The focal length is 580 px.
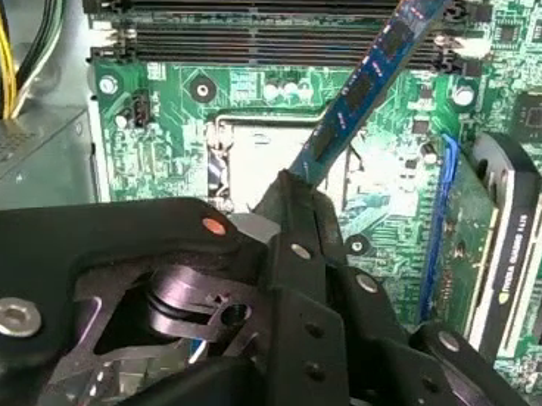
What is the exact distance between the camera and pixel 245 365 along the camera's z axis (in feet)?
0.286

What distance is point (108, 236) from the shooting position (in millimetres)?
93

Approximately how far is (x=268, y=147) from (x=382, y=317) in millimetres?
164

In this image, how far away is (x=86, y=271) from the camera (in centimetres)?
8.6

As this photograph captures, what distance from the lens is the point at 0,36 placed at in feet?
0.789

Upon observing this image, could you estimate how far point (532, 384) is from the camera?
32.2 centimetres

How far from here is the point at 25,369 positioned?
6.5cm

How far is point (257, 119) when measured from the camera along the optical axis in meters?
0.268

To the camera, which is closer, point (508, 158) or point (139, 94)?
point (508, 158)

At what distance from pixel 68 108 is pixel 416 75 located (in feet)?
0.537

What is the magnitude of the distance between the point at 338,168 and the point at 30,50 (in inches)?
5.74

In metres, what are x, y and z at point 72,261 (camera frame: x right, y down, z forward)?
(-0.029, 0.009, 0.084)

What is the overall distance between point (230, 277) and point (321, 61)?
164 mm

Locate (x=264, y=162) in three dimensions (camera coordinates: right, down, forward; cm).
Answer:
(-0.3, -1.9, 27.5)

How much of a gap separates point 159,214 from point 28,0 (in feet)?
0.670

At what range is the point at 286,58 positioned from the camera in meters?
0.256

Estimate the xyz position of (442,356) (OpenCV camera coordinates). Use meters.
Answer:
(0.033, 0.030, 0.112)

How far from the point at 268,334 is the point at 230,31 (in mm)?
189

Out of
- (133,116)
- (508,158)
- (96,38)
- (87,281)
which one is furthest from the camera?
(133,116)

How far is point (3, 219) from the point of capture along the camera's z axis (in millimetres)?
84

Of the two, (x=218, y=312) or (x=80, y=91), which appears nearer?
(x=218, y=312)

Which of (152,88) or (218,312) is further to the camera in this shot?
(152,88)

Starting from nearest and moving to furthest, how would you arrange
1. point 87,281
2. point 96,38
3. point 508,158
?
point 87,281, point 508,158, point 96,38
